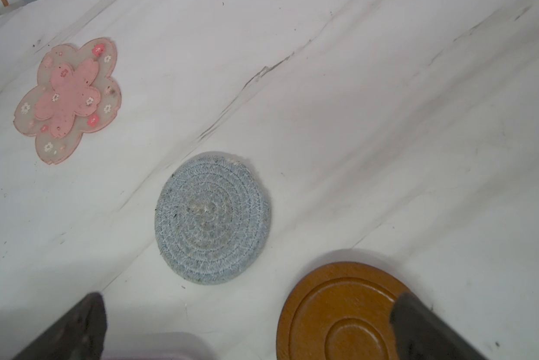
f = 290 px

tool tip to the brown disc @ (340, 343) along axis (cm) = 6.0
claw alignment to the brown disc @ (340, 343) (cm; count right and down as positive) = (6.8, 12.1)
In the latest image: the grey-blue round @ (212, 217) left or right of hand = left
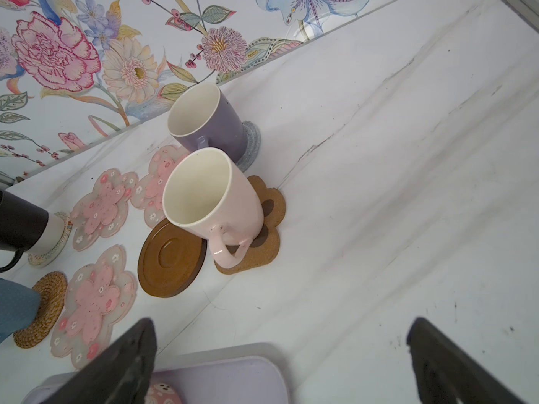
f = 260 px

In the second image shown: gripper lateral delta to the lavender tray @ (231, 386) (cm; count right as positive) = -4.5
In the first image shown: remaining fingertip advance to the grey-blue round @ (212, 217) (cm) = 14.4
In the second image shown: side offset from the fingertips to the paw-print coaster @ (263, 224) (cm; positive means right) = -1.6
